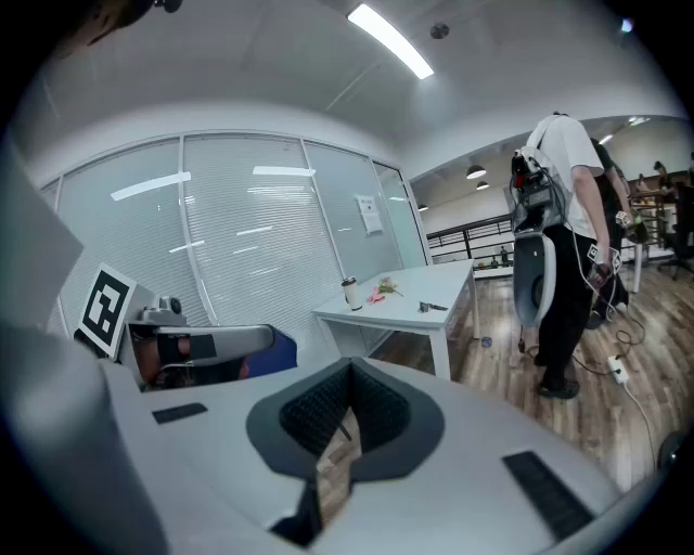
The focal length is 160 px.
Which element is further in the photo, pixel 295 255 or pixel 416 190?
pixel 416 190

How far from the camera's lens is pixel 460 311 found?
175.8 cm

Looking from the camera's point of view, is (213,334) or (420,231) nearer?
(213,334)

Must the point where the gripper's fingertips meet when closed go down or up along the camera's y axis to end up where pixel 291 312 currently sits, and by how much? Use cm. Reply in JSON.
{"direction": "down", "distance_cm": 20.7}

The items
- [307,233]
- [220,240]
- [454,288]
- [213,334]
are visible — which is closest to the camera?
[213,334]

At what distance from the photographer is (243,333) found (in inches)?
4.40

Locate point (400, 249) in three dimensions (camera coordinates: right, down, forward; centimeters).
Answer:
(71.0, -38.4, 222.9)

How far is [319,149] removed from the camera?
1460 millimetres

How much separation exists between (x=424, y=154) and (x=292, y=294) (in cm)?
309.6

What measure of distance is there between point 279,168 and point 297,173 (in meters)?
0.170

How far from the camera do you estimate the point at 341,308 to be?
104.0cm

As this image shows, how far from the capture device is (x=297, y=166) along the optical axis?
50.53 inches

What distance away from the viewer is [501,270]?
2204mm

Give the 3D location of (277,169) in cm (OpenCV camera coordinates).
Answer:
(-61.1, -90.0, 116.0)

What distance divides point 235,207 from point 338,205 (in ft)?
3.069

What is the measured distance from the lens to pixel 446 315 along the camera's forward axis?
21.03 inches

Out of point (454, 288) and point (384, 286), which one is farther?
point (384, 286)

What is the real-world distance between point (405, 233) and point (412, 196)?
92.4 cm

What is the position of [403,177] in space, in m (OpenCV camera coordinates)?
(0.982, -1.828, 2.645)

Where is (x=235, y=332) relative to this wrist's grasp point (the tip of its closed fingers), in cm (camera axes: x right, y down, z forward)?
(-8.1, -1.0, 0.2)

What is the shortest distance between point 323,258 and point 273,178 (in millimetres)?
789

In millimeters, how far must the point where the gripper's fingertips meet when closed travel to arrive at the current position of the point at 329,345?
1236

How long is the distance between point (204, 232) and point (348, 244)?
3.889ft

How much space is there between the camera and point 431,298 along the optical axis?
2.408 ft

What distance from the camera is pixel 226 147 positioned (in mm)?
890

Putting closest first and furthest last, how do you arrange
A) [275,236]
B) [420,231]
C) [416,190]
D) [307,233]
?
[275,236]
[307,233]
[420,231]
[416,190]

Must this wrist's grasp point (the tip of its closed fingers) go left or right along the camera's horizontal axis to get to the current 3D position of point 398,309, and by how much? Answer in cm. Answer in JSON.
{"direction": "right", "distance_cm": 23.2}
